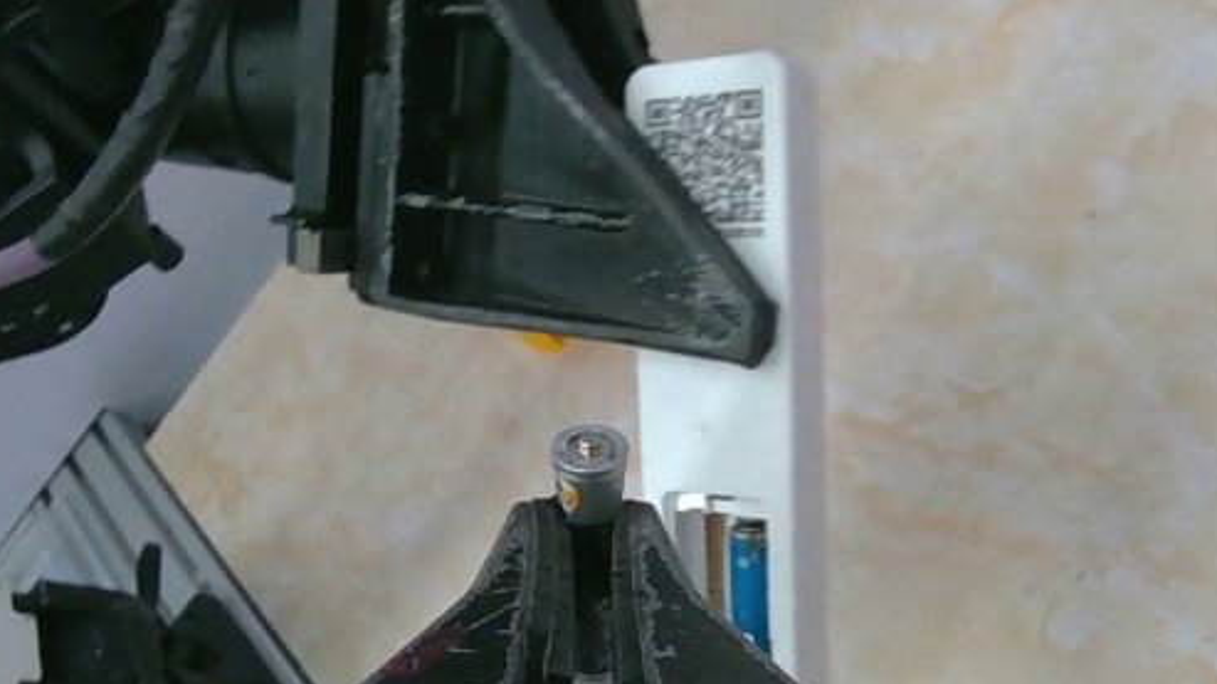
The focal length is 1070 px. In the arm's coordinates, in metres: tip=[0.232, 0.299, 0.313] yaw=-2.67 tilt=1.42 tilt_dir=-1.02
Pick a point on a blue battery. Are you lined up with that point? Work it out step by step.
Blue battery: at (749, 532)
Where the gripper would land, going straight down: (594, 527)
Gap right in the image ~ -0.005 m (as if seen from straight overhead; perspective puts the point's pixel right of the landing spot)
Gap up in the image ~ 0.025 m
Image right, in the arm's axes = (cos(yaw), sin(yaw)) = (cos(-2.67), sin(-2.67)) = (-0.891, -0.454)
Image up, in the arm's axes = (-sin(yaw), cos(yaw)) = (0.454, -0.891)
Move = gap right * image right + gap up * image up = -0.005 * (-0.891, -0.454) + 0.025 * (0.454, -0.891) = (0.016, -0.020) m
New position = tip + move = (0.232, 0.299) + (0.016, -0.020) = (0.248, 0.279) m
Length of the move = sqrt(0.016**2 + (-0.020)**2) = 0.026 m
Lined up (within 0.02 m)? 0.026 >= 0.02, so no
